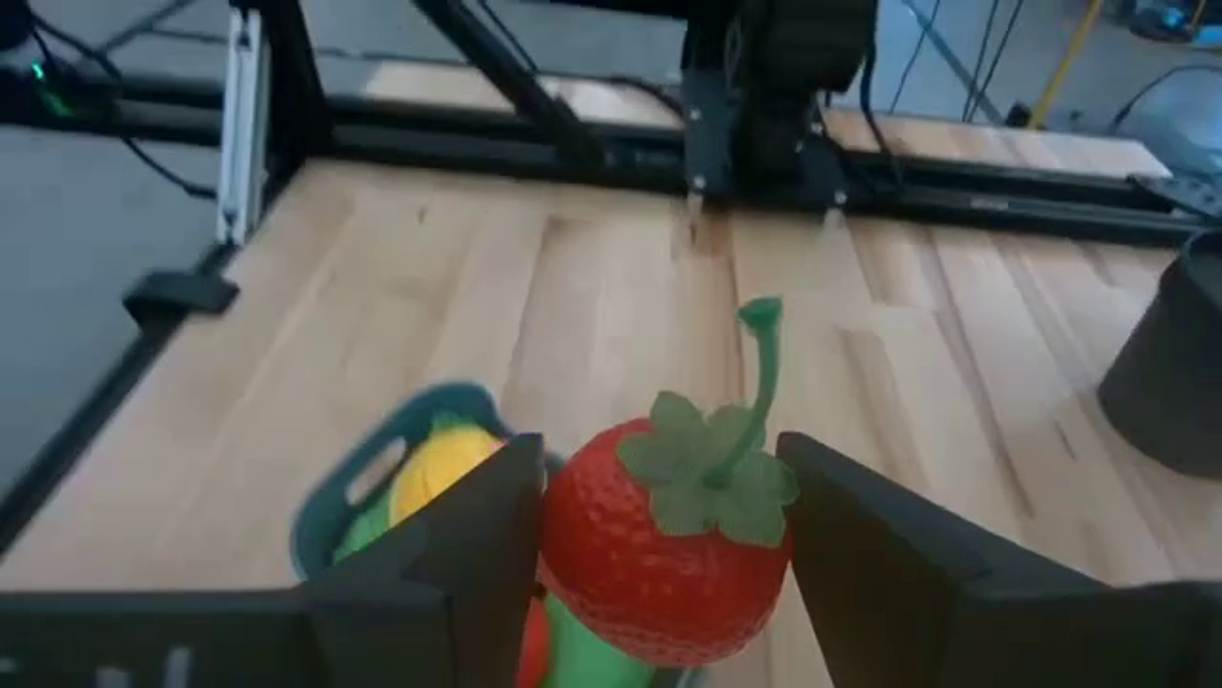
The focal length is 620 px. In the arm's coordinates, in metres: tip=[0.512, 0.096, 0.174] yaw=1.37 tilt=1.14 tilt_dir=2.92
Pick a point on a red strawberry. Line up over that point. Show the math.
Red strawberry: pixel (669, 536)
Where the gripper would land: (665, 453)
Gap right in the picture ≈ -0.001 m
Gap up in the picture ≈ -0.020 m
Picture right, in the arm's axes = (cos(yaw), sin(yaw)) = (cos(1.37), sin(1.37)) = (0.199, 0.980)
Picture up, in the arm's axes = (-sin(yaw), cos(yaw)) = (-0.980, 0.199)
Move = gap right * picture right + gap up * picture up = -0.001 * (0.199, 0.980) + (-0.020) * (-0.980, 0.199) = (0.019, -0.005) m
Goal = tip + move = (0.512, 0.096) + (0.019, -0.005) = (0.531, 0.091) m
Length of the move = sqrt(0.019^2 + (-0.005)^2) = 0.01965 m
Lined up before the move (within 0.02 m)? 0.01965 < 0.02, so yes
